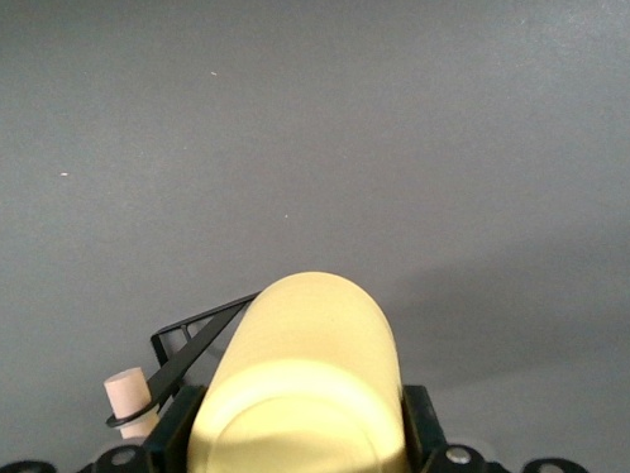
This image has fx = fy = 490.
Input: From where this photo was taken, how far away is point (129, 232)? Report lengths in centimeters.
Output: about 35.6 centimeters
Input: In this photo, does the yellow cup at (304, 367) lie less than 19 centimeters from the point the shot was taken from? True or false? (Use 'skip' if it's out of view.)
Output: true
Input: depth from camera for the pale peg
Report lengths in centimeters. (Use 'skip' if it's out of view.)
Output: about 17.8 centimeters
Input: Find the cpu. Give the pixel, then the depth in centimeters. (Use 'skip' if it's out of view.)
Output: skip
Input: Now find how far point (203, 374) is from point (380, 114). Report lengths in centimeters.
Output: about 22.7 centimeters
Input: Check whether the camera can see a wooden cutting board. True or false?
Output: false
